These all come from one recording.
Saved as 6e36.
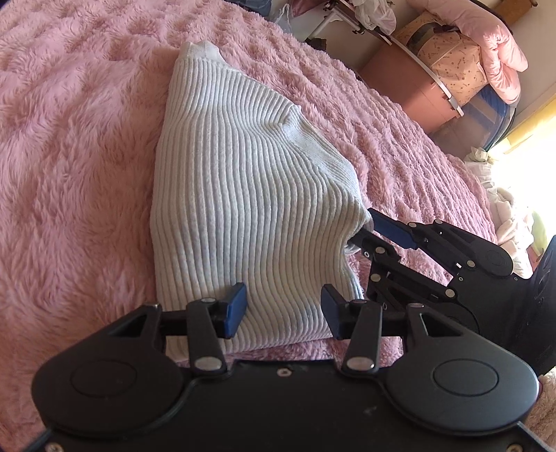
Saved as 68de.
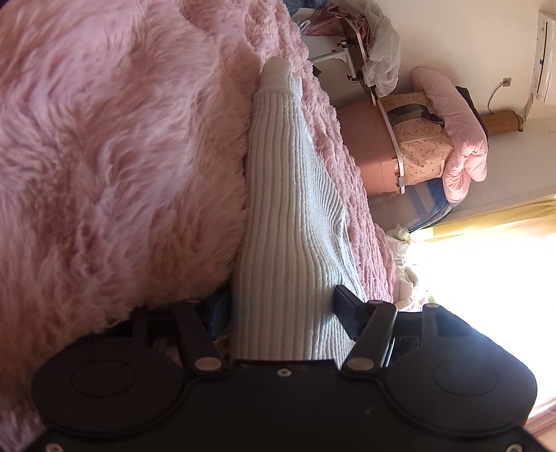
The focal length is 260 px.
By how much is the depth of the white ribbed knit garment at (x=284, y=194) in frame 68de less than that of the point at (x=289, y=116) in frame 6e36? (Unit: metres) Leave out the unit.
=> 0.110
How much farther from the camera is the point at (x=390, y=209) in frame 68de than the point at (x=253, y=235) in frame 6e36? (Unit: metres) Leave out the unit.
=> 1.458
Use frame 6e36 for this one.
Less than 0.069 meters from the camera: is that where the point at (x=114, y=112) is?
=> No.
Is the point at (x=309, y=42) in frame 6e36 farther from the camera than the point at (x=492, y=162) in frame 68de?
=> No.
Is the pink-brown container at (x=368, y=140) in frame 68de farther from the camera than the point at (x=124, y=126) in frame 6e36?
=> Yes.
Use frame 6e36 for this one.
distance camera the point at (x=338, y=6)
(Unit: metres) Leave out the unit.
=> 0.980
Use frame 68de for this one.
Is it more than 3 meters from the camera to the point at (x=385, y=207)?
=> No.
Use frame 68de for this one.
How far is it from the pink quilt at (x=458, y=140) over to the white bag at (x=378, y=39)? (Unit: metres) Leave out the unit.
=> 0.656
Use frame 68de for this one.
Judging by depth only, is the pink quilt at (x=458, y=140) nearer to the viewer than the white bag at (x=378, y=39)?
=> No.
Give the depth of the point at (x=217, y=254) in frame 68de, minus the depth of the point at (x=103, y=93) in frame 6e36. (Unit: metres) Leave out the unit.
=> -0.035
